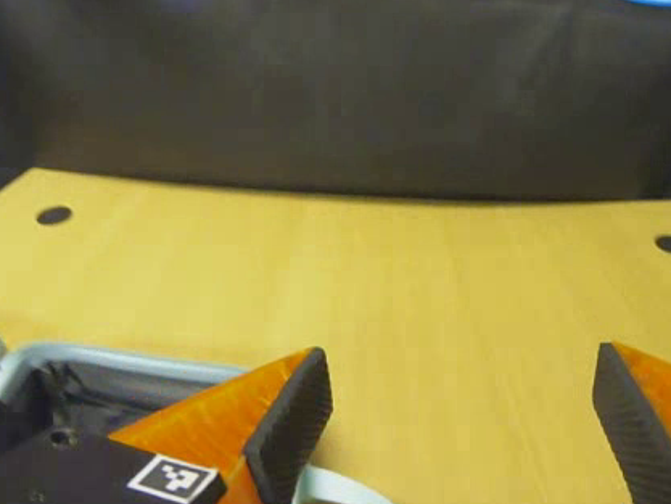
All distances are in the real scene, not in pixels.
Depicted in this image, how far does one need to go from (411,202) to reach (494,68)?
229 millimetres

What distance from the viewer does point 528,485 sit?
0.313 metres

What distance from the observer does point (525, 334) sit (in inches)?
17.74

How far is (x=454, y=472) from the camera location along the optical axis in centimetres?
33.1

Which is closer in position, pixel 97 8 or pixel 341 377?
pixel 341 377

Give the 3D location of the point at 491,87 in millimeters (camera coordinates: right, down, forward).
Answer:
(192, -231, 588)

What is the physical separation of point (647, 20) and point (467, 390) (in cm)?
56.0

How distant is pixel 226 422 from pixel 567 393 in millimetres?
349

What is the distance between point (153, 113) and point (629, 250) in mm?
649

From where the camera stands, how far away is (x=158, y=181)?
2.377 feet

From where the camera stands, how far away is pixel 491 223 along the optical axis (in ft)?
2.057

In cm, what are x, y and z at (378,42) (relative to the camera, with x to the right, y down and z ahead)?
(4.4, -28.0, 56.4)

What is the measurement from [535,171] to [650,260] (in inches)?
8.57

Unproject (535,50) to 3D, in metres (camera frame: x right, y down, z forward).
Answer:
(0.241, -0.279, 0.552)

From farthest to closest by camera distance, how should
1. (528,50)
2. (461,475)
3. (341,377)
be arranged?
(528,50) > (341,377) > (461,475)

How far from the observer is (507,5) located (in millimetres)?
521

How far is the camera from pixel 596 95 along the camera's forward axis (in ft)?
1.908

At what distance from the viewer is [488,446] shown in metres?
0.348

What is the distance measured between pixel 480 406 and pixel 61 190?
64.0cm

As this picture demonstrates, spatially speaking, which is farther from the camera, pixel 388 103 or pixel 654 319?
pixel 388 103

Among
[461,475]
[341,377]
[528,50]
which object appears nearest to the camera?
[461,475]

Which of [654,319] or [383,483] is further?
[654,319]

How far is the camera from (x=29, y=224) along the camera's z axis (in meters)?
0.607
